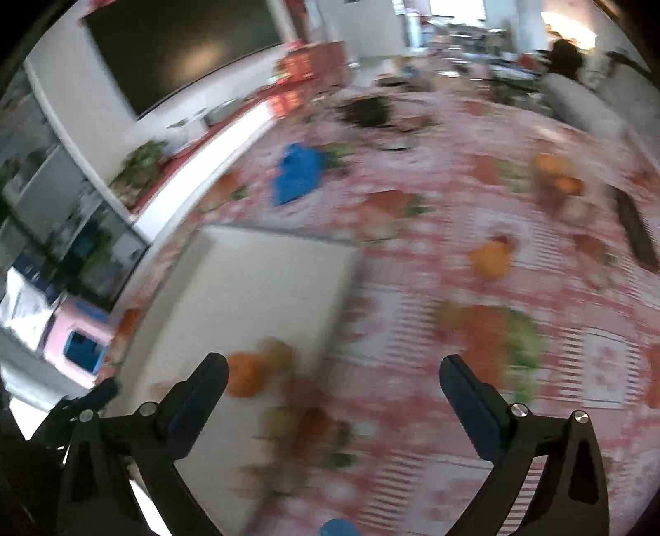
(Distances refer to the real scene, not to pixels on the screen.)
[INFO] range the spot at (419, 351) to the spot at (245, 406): 0.15 m
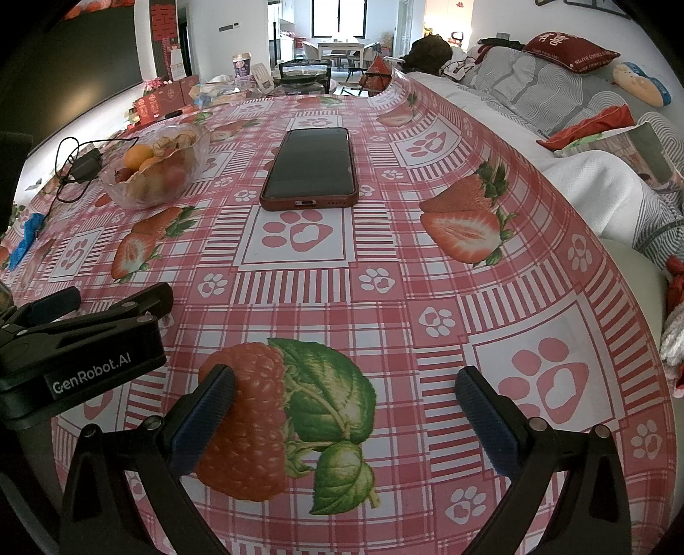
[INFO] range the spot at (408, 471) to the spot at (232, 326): 0.11 m
